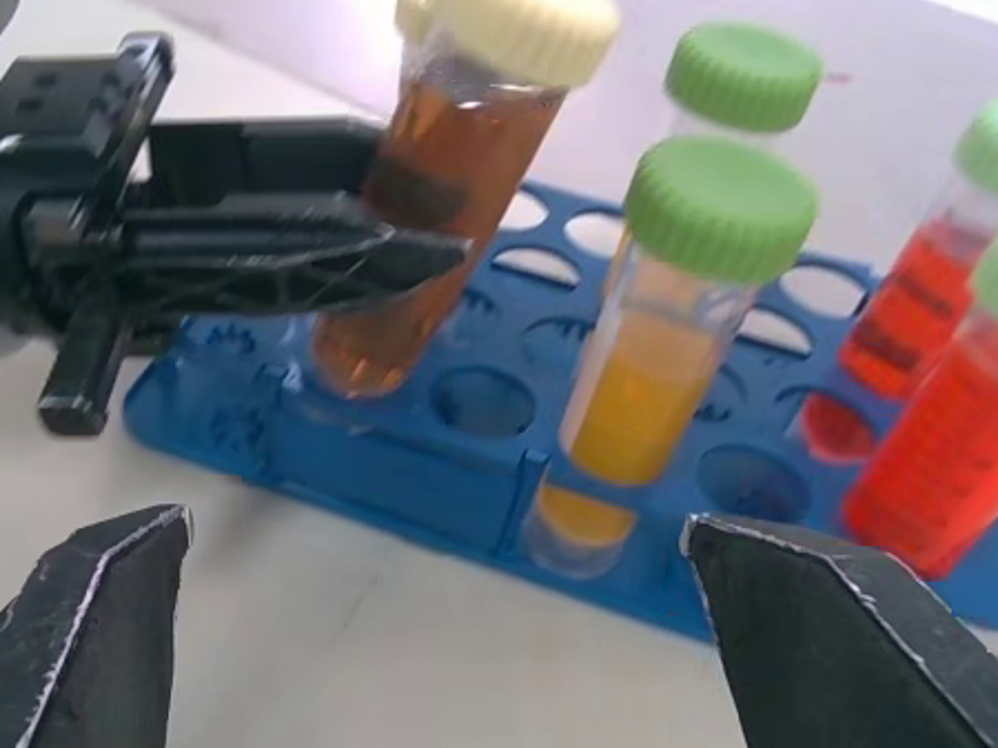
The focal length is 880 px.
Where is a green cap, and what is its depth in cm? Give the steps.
Position in the image: (741, 74)
Edges: (675, 50), (810, 100)
Size in the image = √((810 - 675)² + (100 - 50)²) = 144 px
Physical size ≈ 3.3 cm
Distance = focal length · physical size / size in the image = 880 · 3.3 / 144 = 20.2 cm
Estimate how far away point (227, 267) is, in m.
0.185
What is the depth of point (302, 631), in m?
0.230
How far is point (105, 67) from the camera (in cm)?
20.4
